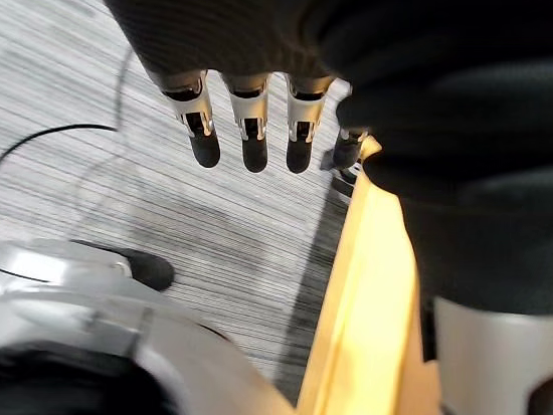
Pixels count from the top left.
point (156, 265) distance from lens (cm) = 54.0
camera range to point (45, 326) (cm) = 9.5
point (544, 274) distance to camera (cm) = 5.0
point (279, 33) camera range (cm) = 7.3
closer to camera (point (9, 203) vs point (16, 393)) = point (16, 393)
point (179, 390) depth estimate (cm) = 8.9
d(point (16, 393), point (9, 203)) (cm) = 50.8
